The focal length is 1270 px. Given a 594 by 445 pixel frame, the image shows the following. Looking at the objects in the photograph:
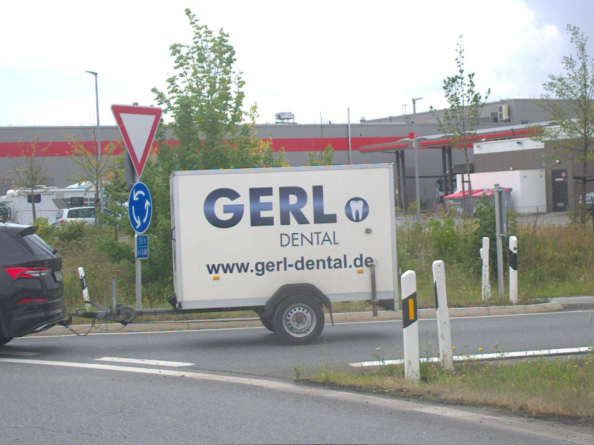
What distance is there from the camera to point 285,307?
15591 millimetres

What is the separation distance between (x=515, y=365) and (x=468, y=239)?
21.2 meters

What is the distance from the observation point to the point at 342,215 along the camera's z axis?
15.0 m

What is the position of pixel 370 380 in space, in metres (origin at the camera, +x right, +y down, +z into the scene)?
(0.64, 1.38, 11.15)

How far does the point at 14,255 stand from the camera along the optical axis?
14.5 m

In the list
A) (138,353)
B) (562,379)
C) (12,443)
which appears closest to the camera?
(12,443)

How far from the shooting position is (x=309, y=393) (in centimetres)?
1085

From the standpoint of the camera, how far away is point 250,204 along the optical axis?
48.6 ft

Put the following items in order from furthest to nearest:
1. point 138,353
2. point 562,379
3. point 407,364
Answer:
point 138,353 > point 407,364 > point 562,379

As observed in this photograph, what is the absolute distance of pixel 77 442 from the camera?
28.2 feet

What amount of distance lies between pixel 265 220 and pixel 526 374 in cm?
509

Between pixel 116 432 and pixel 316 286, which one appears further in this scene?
pixel 316 286

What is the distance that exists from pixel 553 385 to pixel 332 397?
182 centimetres

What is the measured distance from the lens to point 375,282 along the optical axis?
591 inches

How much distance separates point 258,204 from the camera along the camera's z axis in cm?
1484

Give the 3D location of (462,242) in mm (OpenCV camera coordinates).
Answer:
(4186, 511, 32228)

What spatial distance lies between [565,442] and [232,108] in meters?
25.6

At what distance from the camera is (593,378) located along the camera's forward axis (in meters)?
10.5

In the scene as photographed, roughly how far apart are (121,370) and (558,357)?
448cm

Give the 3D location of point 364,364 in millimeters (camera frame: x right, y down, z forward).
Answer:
(661, 1390, 12538)

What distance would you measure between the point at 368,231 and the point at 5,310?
427 centimetres

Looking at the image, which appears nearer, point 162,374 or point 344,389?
point 344,389

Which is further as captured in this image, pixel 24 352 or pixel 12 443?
pixel 24 352
